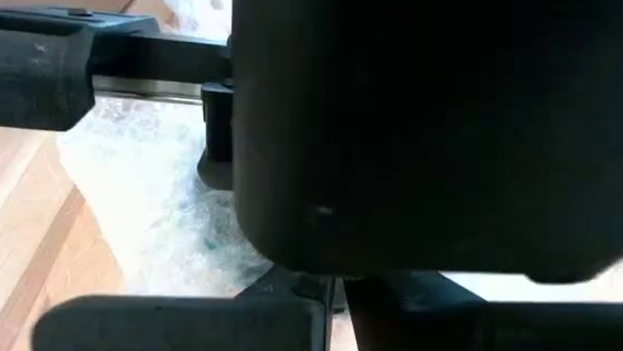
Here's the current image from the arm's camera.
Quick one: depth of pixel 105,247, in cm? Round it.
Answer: The depth is 20 centimeters.
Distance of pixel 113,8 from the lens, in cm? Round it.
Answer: The depth is 27 centimeters.
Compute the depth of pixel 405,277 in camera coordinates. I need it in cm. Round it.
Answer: 7 centimeters.
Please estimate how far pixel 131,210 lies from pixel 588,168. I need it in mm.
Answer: Estimated: 181 millimeters.
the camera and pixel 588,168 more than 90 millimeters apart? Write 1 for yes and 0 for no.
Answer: 0
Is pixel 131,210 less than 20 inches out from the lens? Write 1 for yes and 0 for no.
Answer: 1
